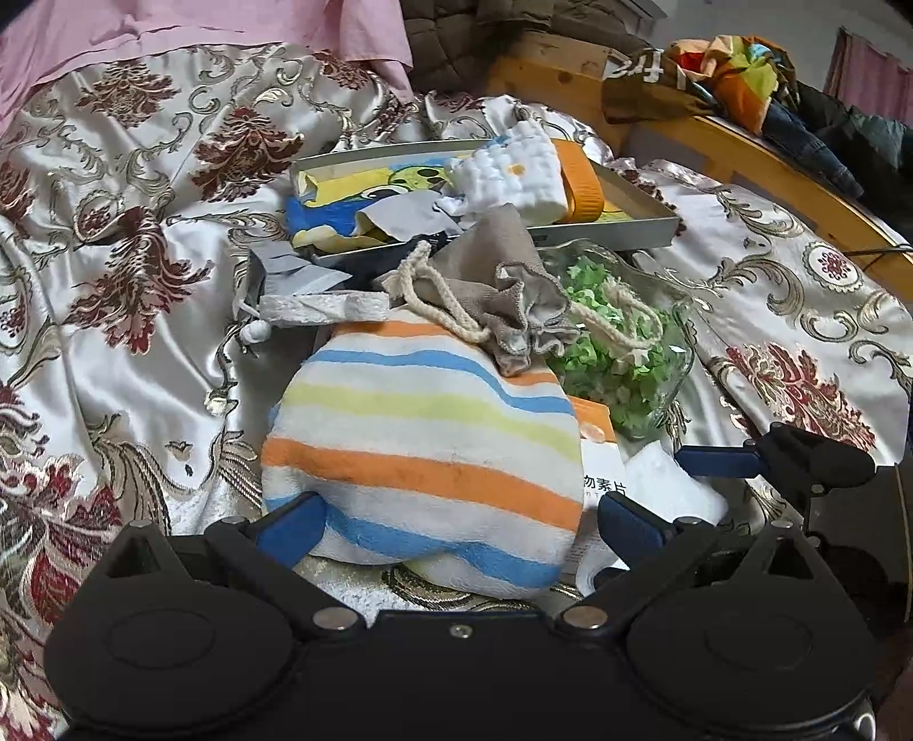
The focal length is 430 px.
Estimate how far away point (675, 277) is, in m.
0.390
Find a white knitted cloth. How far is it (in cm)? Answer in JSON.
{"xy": [507, 176], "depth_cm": 34.9}
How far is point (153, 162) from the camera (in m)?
0.336
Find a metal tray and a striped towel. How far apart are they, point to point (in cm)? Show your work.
Metal tray: pixel (604, 233), depth ≈ 34.7 cm
Striped towel: pixel (422, 445), depth ≈ 13.6 cm
Offset across the image ≈ 21.1 cm
Depth offset = 34.7 − 13.6 = 21.1 cm
Straight-line distance = √(offset across the image² + depth offset²) = √(21.1² + 21.1²) = 29.8 cm
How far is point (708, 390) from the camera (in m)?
0.276
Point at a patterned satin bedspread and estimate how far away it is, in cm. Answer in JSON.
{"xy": [142, 240], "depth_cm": 23.9}
